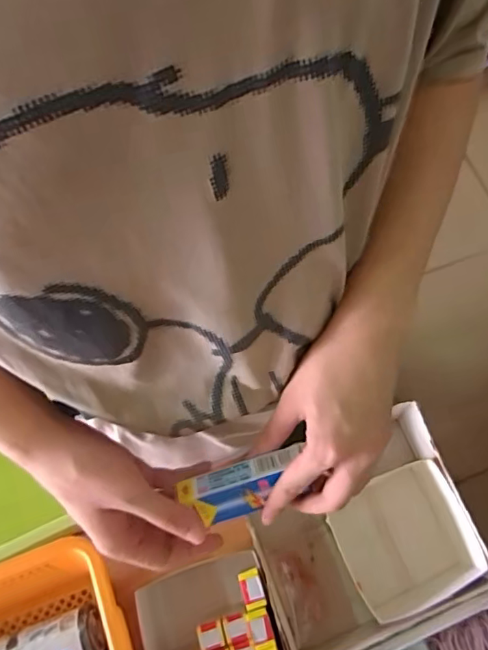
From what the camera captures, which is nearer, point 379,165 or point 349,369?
point 379,165

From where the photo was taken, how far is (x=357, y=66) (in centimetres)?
24.9

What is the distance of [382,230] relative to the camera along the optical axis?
0.370 metres

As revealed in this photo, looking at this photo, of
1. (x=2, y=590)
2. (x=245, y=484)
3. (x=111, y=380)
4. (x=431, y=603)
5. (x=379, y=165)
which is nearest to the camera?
(x=379, y=165)

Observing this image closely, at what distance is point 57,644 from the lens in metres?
0.588

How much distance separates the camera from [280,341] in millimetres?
367

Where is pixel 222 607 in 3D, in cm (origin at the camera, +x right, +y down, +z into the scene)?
(-2.7, 35.5, 64.5)

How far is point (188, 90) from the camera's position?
0.222 metres

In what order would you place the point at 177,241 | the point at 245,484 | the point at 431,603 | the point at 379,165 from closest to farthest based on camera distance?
1. the point at 177,241
2. the point at 379,165
3. the point at 245,484
4. the point at 431,603

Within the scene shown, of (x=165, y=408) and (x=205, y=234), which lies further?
(x=165, y=408)

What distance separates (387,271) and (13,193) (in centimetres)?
24.2

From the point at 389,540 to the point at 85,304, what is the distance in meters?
0.556

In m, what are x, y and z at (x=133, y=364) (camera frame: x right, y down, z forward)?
(-0.072, 0.027, 0.355)

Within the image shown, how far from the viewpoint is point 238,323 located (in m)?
0.340

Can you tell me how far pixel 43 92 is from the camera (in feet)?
0.658

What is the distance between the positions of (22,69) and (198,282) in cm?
13.7

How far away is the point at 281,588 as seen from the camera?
1.908 feet

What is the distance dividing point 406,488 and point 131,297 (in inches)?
20.90

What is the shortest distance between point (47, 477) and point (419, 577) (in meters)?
0.509

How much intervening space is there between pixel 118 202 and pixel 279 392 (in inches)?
8.14

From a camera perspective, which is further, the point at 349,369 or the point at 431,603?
the point at 431,603

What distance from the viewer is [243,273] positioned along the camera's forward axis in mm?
309

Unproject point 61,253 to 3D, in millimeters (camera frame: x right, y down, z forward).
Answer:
(-83, -32, 257)
